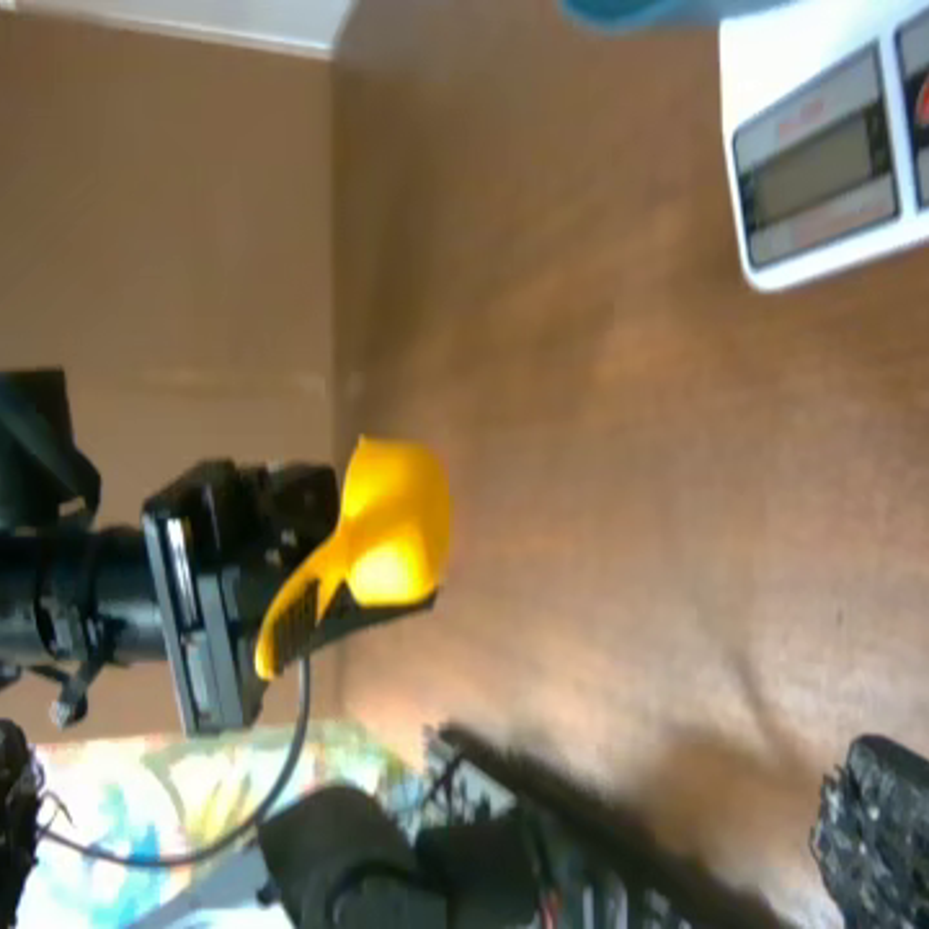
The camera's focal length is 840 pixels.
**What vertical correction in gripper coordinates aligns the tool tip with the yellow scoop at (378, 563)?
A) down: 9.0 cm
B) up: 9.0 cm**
A

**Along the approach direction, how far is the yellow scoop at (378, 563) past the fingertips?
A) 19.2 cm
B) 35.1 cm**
A

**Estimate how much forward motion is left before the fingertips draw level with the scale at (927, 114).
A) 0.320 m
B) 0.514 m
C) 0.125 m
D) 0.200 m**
D

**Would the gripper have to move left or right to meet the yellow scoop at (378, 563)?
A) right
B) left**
B

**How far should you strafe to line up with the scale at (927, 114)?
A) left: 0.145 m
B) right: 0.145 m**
B

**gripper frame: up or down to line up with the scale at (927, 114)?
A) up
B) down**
A

